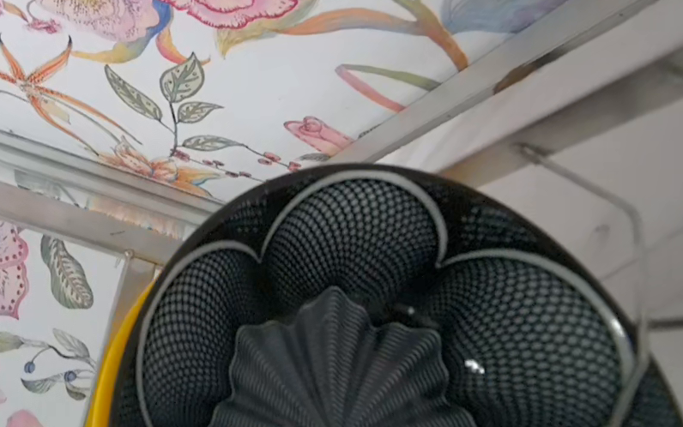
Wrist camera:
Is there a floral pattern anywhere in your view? Yes, there is a colourful pattern of flowers and leaves.
I want to know how far pixel [188, 48] is from the camera. No need to be exact. 41 centimeters.
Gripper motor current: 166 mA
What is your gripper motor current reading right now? 166 mA
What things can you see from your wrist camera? I can see a dark patterned dish, a dark ridged piece with a wavy edge, a yellow edge, metal rails and wire, and a floral-patterned surface.
what depth is the point seen at [410, 404] at
No need to be exact. Its depth is about 17 centimeters.
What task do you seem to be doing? Possibly handling dishes at a rack
